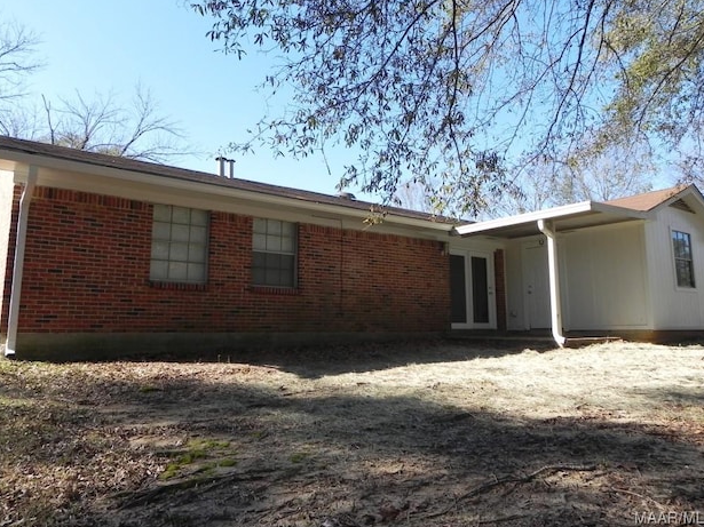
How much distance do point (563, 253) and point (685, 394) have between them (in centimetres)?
771

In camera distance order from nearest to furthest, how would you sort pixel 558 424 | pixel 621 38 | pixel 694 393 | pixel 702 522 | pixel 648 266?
pixel 702 522 < pixel 558 424 < pixel 694 393 < pixel 621 38 < pixel 648 266

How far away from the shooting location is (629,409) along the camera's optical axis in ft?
16.8

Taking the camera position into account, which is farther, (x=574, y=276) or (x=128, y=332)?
(x=574, y=276)

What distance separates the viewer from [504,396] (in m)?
5.81

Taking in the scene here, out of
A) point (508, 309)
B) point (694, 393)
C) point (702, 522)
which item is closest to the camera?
point (702, 522)

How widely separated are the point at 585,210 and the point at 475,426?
270 inches

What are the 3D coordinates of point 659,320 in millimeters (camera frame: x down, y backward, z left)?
(1175, -11484, -6321)

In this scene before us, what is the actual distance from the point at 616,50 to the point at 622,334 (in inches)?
264

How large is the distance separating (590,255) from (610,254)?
0.48 m

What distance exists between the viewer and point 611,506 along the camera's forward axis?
279 cm

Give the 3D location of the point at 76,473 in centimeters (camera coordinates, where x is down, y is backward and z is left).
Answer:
(128, -340, 168)

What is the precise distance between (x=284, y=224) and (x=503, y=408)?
6.32 metres

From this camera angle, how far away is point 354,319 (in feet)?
36.8

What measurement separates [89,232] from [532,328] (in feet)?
33.1

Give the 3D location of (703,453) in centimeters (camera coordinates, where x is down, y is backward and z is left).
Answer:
(125, -370, -232)

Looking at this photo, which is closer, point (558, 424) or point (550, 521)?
point (550, 521)

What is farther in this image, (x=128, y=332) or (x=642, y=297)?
(x=642, y=297)

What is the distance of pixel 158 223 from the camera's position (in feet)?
29.8

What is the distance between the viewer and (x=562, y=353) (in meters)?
9.49

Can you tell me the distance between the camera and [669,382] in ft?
21.3

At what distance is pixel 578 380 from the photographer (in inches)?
267

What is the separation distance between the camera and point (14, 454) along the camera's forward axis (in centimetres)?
377
